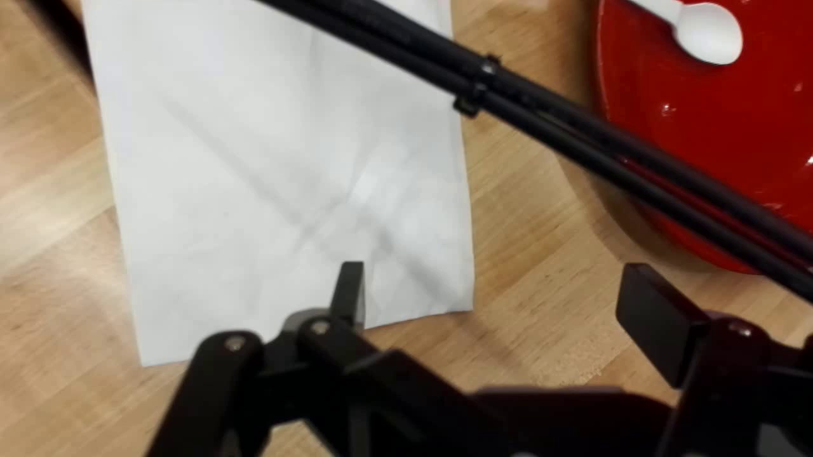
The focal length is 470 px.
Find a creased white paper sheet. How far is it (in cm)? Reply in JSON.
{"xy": [279, 185], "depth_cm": 22.5}
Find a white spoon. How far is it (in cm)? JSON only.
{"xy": [708, 33], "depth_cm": 27.5}
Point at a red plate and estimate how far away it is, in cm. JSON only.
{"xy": [711, 134], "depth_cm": 28.6}
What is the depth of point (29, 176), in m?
0.20
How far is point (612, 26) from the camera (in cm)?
24.9
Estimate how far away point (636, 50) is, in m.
0.26
